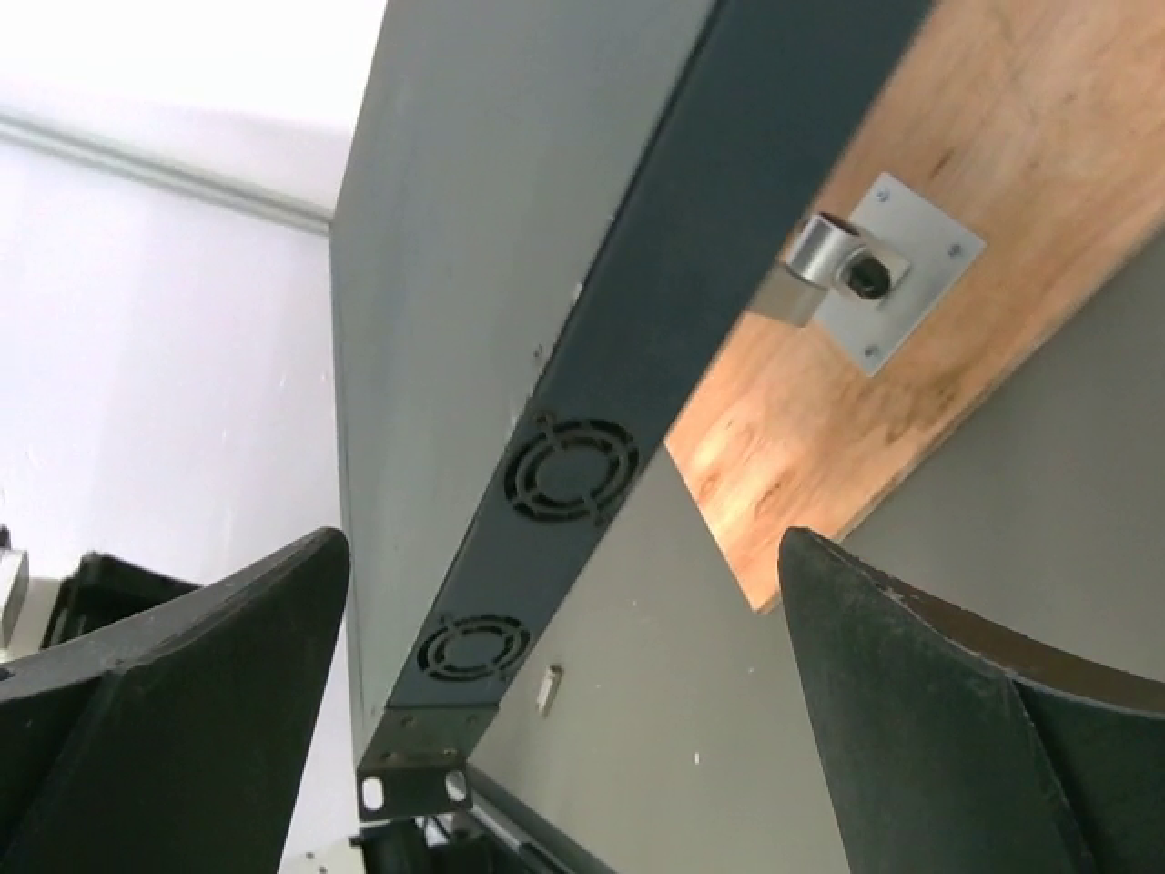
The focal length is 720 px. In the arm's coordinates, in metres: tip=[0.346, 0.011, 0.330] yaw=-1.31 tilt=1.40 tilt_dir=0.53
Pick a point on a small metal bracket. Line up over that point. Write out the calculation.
Small metal bracket: at (903, 219)
Going straight down, the gripper lands at: (1164, 637)
Error right in the image ≈ -0.067 m
Error up in the image ≈ 0.262 m
Image right, in the arm's axes = (cos(yaw), sin(yaw)) = (cos(-1.31), sin(-1.31)) = (0.258, -0.966)
Image up, in the arm's axes = (-sin(yaw), cos(yaw)) = (0.966, 0.258)
Move = error right × image right + error up × image up = -0.067 × (0.258, -0.966) + 0.262 × (0.966, 0.258) = (0.236, 0.132) m
Goal = tip + move = (0.346, 0.011) + (0.236, 0.132) = (0.582, 0.143) m
Distance to move = √(0.236² + 0.132²) = 0.270 m
Lined up to begin with (within 0.02 m)? 0.270 ≥ 0.02, so no
